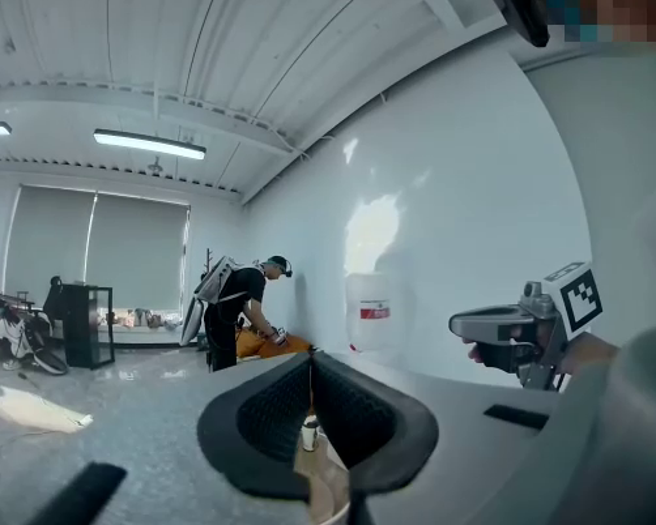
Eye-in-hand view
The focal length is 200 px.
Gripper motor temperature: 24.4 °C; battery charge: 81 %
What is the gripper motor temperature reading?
24.4 °C
Find the depth of point (412, 127). (Unit: m)
1.18
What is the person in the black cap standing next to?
The person is standing next to an orange-brown object that they are leaning over.
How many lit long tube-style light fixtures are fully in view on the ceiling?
One.
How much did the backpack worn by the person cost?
I can't tell the backpack's price from the photo.
For this image, determine the depth of the person at pixel (241, 303). (Unit: m)
1.57
